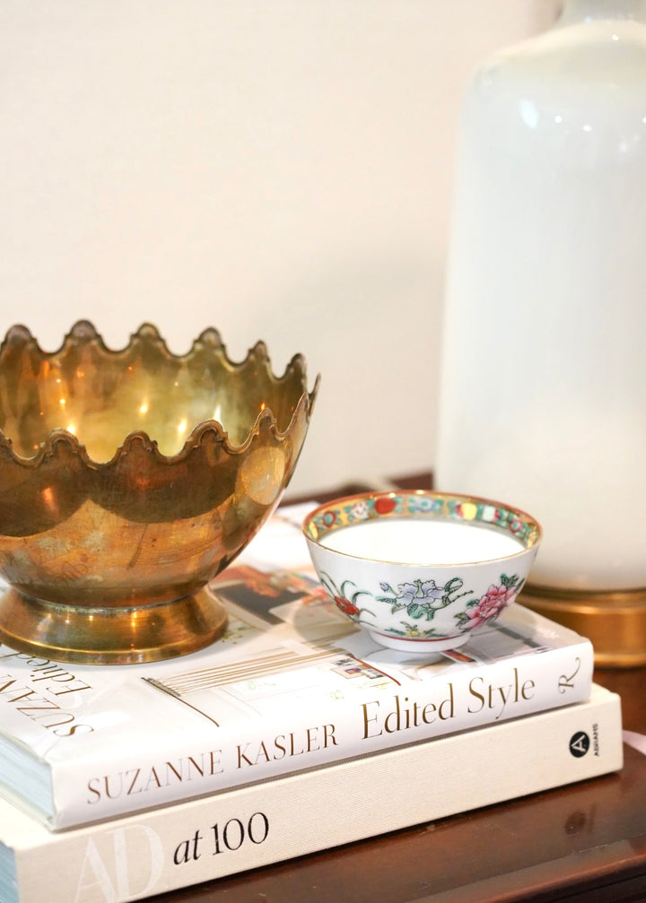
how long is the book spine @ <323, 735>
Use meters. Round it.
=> 0.26 metres
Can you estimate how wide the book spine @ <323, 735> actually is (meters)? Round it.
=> 0.03 metres
